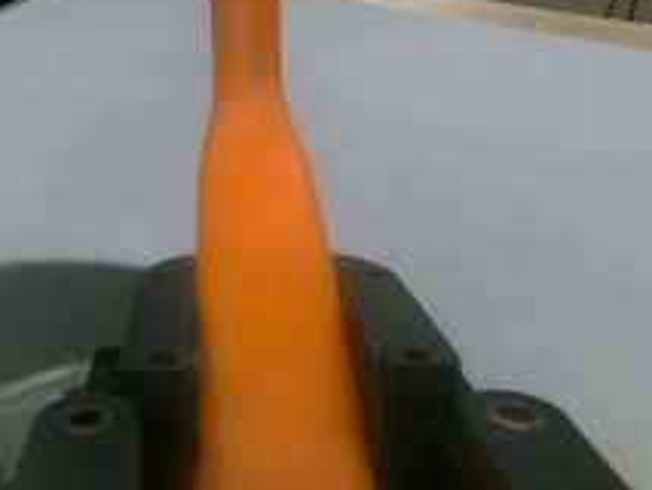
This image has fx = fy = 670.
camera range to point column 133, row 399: 75 mm.
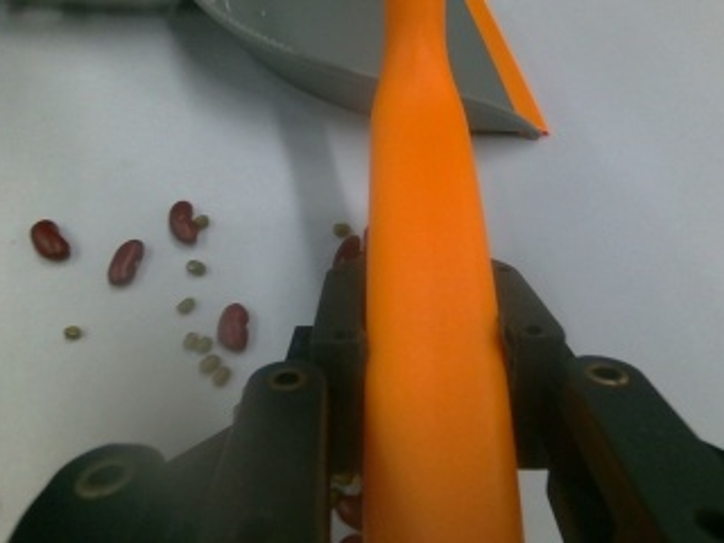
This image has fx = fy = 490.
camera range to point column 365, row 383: 79 mm.
